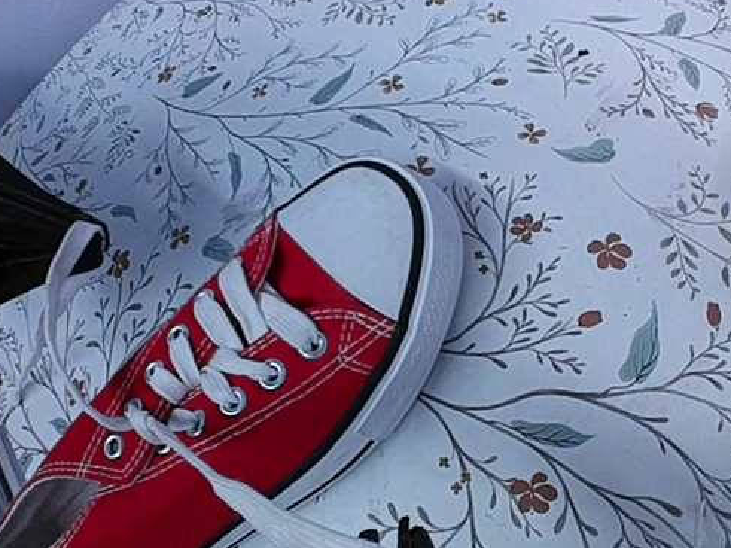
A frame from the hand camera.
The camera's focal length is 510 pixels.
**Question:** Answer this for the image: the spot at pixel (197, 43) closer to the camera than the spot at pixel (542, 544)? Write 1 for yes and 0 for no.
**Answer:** 0

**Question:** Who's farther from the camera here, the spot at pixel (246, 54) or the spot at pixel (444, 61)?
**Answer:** the spot at pixel (246, 54)

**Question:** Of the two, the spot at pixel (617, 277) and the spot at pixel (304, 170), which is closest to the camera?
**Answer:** the spot at pixel (617, 277)

